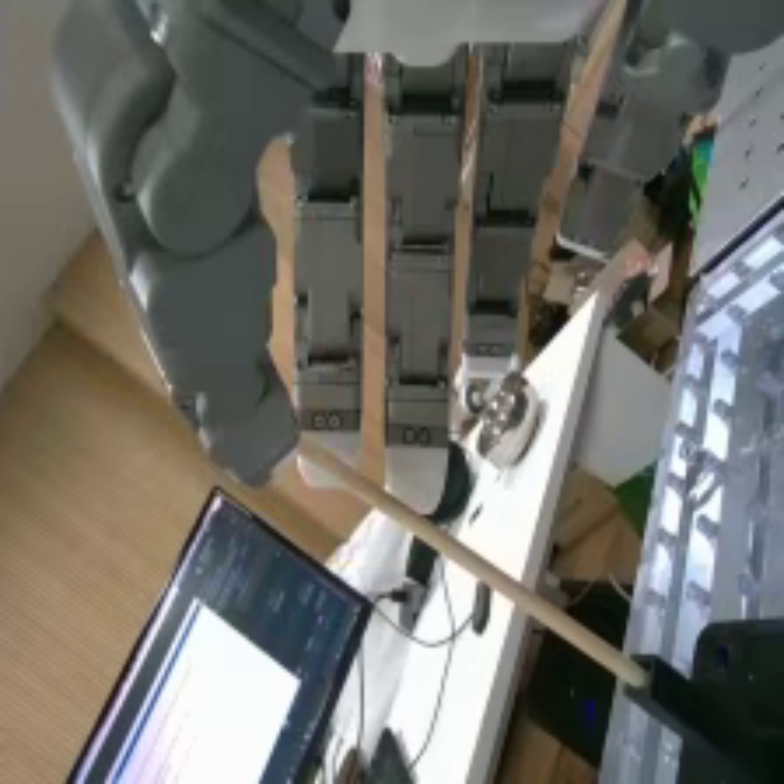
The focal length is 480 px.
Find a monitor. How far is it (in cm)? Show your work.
Position in the image: (239, 670)
Edge pixels: (144, 635), (322, 725)
Size in pixels = sqrt((322 - 144)^2 + (725 - 635)^2) = 199 px
Actual size: about 31.5 cm
Depth = focal length * actual size / size in pixels = 480 * 31.5 / 199 = 76.0 cm
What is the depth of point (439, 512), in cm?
87.1
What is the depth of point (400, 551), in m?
0.939
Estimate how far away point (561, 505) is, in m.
0.587
